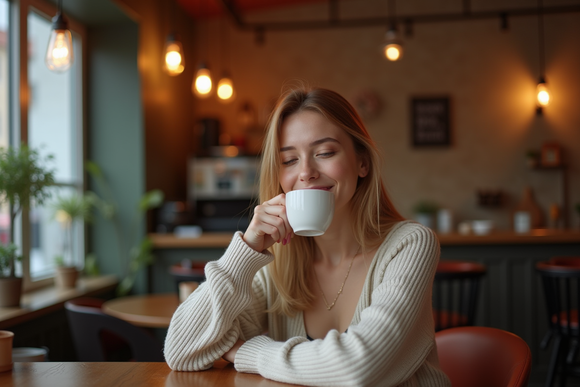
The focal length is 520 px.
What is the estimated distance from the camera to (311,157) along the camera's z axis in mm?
1368

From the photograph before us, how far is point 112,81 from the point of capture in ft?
13.5

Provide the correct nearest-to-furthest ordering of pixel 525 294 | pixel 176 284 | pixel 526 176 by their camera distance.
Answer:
pixel 176 284 → pixel 525 294 → pixel 526 176

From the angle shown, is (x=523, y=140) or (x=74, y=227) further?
(x=523, y=140)

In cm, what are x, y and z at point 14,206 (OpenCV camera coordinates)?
(-147, 7, 276)

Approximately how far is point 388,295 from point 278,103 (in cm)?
66

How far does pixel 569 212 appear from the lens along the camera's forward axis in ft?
19.4

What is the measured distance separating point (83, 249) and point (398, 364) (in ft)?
11.3

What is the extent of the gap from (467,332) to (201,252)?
2.80 metres

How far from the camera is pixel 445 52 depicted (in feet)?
20.0

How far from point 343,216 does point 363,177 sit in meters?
0.13

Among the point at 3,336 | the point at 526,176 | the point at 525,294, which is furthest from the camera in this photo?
the point at 526,176

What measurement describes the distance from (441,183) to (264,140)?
493 cm

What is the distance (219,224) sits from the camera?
17.1 feet

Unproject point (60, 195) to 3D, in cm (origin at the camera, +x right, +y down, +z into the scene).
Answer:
(-165, 1, 371)

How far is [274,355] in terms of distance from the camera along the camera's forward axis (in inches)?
43.3

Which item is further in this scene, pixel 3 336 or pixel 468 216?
pixel 468 216

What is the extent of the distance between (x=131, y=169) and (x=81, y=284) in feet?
3.32

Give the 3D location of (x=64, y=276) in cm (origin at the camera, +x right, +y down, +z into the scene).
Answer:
(-144, 53, 329)

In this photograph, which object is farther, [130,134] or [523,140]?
[523,140]

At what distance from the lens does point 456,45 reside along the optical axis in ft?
20.0

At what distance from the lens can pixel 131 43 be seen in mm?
4129

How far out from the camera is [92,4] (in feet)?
12.0
